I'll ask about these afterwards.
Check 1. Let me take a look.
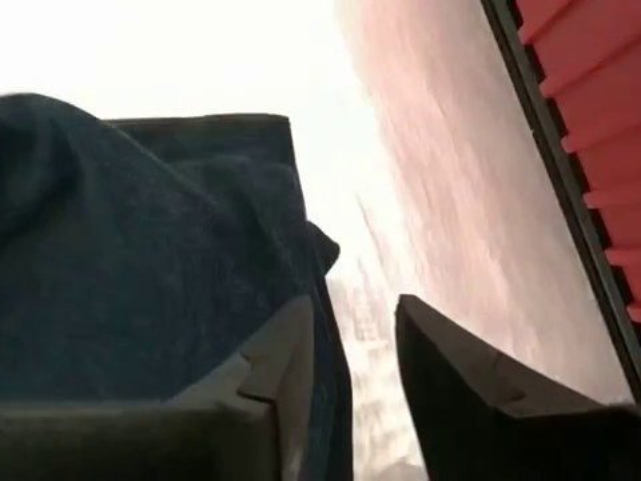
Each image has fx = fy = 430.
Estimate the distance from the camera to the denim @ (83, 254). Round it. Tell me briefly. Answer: The depth is 21 centimetres.
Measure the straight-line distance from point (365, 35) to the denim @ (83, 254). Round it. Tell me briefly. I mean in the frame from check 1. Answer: Close to 20 centimetres.
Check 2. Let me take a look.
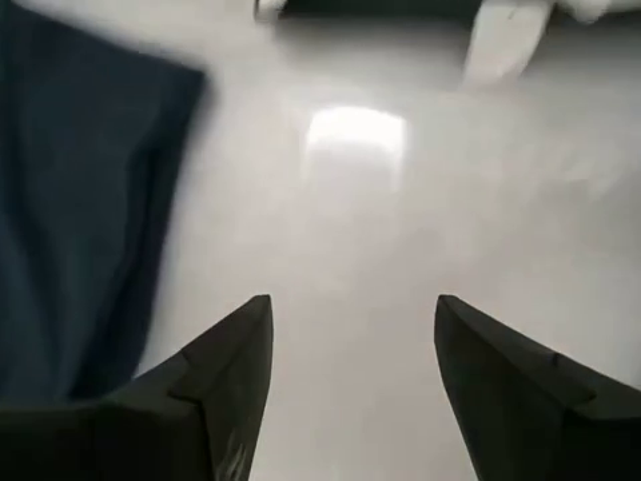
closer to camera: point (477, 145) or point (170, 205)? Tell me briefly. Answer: That would be point (477, 145).
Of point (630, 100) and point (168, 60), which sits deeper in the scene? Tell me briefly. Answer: My answer is point (168, 60).
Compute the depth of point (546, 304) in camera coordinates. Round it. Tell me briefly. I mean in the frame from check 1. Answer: It's about 25 centimetres away.
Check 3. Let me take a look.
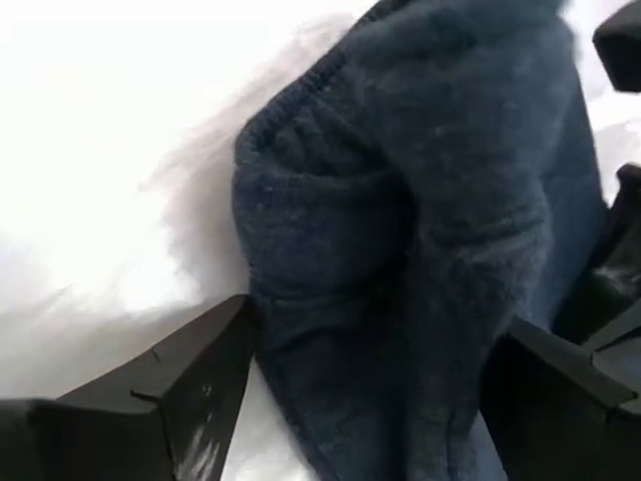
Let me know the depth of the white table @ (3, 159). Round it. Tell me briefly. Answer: Looks like 9 centimetres.
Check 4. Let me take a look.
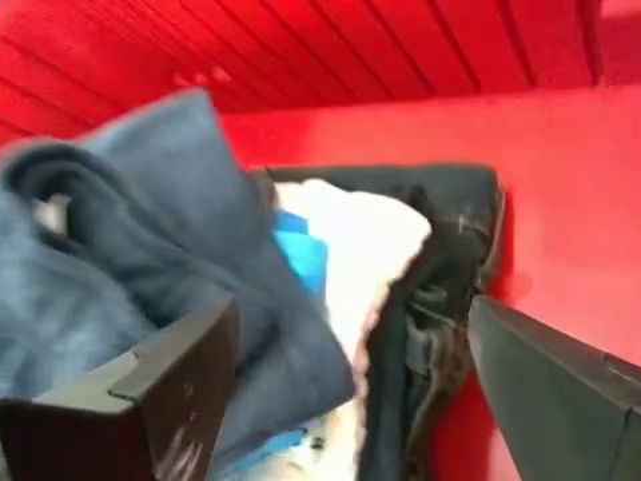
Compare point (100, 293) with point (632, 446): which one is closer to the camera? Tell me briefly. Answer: Closer: point (632, 446)
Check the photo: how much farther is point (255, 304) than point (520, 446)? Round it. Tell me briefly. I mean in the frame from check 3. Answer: It's 2 centimetres deeper.
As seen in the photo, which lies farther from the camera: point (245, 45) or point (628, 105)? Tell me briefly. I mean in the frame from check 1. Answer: Point (245, 45), it's more distant.
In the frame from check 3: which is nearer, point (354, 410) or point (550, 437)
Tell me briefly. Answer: Going with point (550, 437).
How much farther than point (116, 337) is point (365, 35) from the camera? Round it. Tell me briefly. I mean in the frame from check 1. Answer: Point (365, 35) is 6 centimetres farther back.
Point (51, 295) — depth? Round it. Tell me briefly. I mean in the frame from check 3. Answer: The depth is 9 centimetres.
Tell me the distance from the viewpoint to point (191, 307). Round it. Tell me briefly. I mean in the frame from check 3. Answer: It's about 11 centimetres away.
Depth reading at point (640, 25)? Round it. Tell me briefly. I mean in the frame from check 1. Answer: Somewhere near 18 centimetres.
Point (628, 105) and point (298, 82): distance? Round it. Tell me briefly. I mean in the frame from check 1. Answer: Best guess: 17 centimetres.
